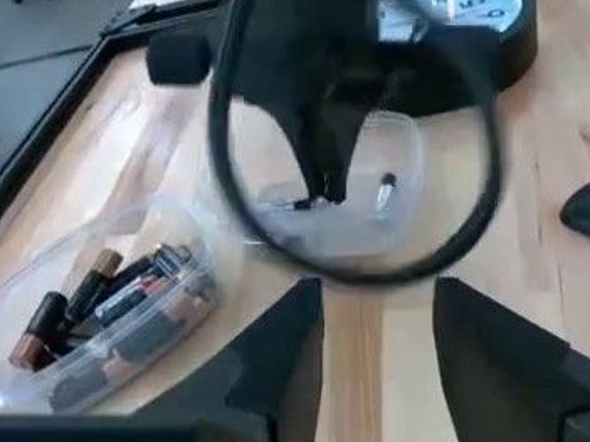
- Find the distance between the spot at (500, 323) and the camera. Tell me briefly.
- 0.082 m.
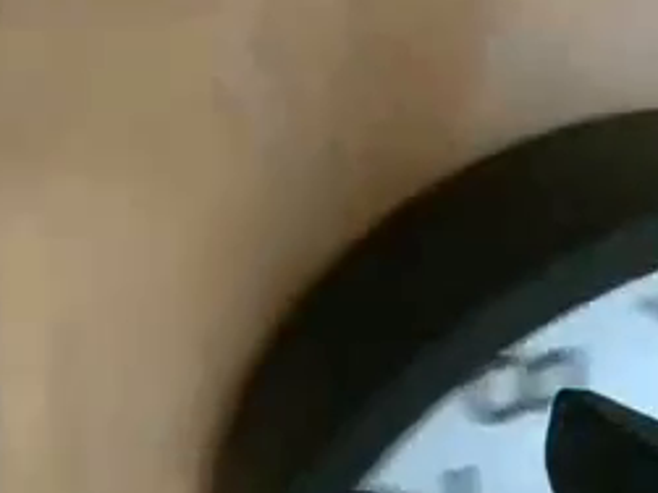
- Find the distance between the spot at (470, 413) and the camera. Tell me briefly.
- 0.160 m.
